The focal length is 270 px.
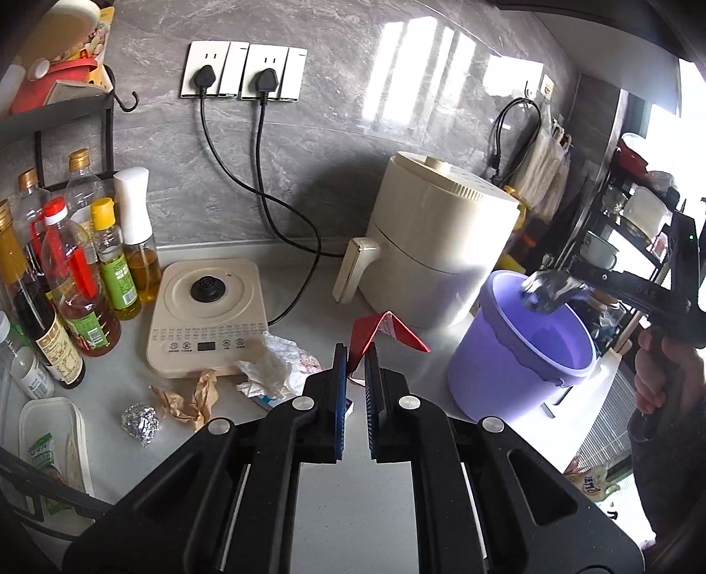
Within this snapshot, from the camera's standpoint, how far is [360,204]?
1.702 feet

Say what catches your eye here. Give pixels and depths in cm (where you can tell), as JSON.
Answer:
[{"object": "foil ball", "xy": [140, 423], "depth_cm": 18.4}, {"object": "bucket", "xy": [521, 353], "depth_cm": 23.2}, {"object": "crumpled white paper", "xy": [278, 364], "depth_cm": 27.2}, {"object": "white container", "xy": [53, 446]}, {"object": "red folded wrapper", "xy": [363, 335]}, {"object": "cream air fryer", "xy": [437, 247], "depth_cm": 34.7}]

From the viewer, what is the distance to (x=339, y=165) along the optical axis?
44.7cm

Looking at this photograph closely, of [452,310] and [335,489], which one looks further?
[452,310]

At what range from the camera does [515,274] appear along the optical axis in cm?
35.5

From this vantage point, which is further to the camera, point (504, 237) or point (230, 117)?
point (504, 237)

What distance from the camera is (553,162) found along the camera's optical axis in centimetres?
54.2

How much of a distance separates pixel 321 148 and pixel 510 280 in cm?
36.7

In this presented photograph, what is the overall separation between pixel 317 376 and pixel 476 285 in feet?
1.267

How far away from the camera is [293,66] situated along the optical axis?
0.965ft

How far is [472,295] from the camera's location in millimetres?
432

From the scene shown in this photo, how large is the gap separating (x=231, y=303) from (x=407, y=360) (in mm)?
277

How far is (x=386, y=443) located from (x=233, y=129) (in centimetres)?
42.6

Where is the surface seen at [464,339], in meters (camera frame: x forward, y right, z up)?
(0.355, 0.158, -0.079)

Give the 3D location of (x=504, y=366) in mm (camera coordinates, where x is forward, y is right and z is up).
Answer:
(260, 171, -93)

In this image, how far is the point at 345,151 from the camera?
0.435 metres

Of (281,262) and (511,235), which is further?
(511,235)

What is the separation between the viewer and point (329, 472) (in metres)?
0.243
